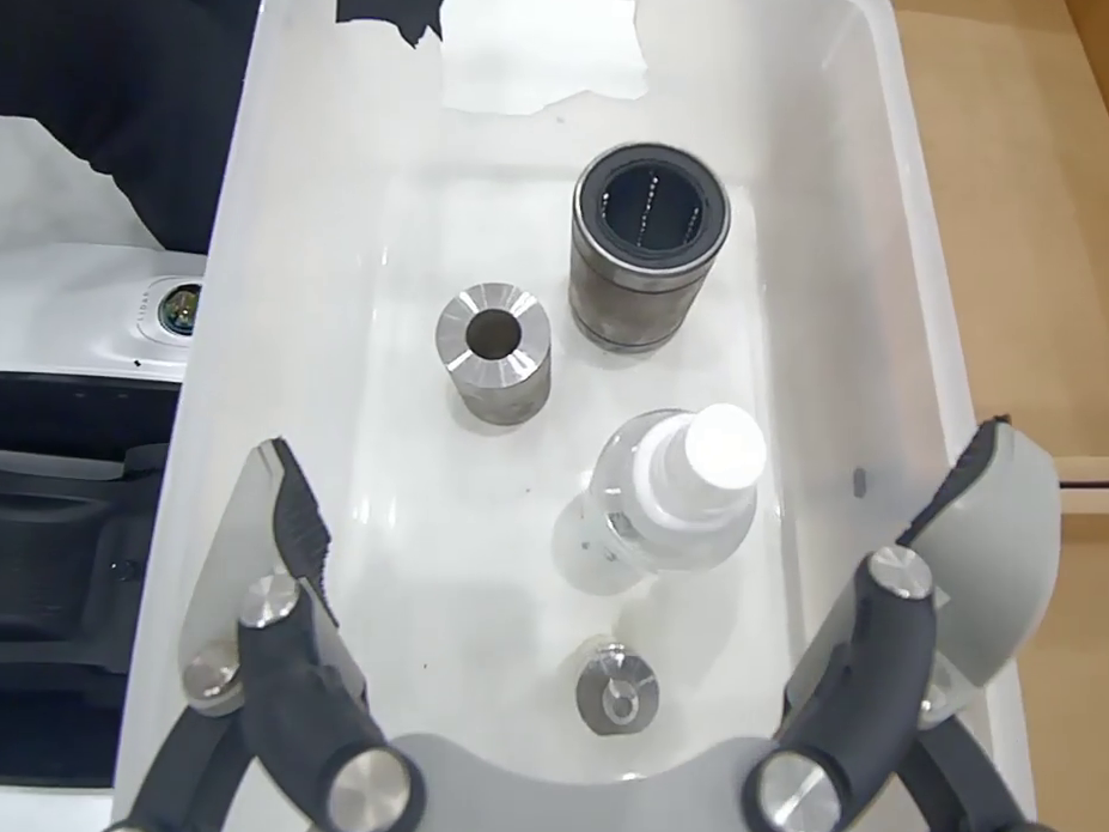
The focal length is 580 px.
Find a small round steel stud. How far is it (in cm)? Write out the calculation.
Pixel: (614, 690)
Opposite edges: (576, 690), (658, 690)
Size in pixels = 658 − 576 = 82 px
Actual size ≈ 2.4 cm
Distance from the camera = focal length × actual size ÷ size in pixels = 580 × 2.4 ÷ 82 = 17.0 cm
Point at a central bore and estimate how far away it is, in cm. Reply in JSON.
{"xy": [494, 348], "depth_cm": 19.7}
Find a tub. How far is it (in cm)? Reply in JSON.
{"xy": [235, 272], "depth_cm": 14.8}
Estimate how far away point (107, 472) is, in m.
0.558
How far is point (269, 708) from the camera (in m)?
0.068
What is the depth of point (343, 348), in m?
0.231
